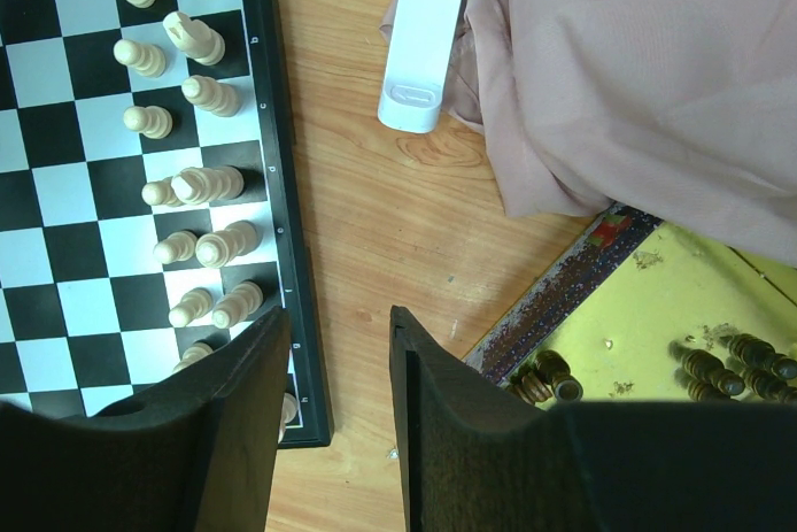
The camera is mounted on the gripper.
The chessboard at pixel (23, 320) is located 9 inches from the end effector's fingertips.
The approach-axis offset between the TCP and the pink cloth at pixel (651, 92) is 3 inches.
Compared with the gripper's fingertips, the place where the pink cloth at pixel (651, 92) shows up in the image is higher.
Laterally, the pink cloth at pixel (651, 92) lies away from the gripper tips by 4 inches right.
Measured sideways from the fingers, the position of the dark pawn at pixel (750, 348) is 8 inches right.
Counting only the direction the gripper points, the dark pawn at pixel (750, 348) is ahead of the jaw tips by 2 inches.
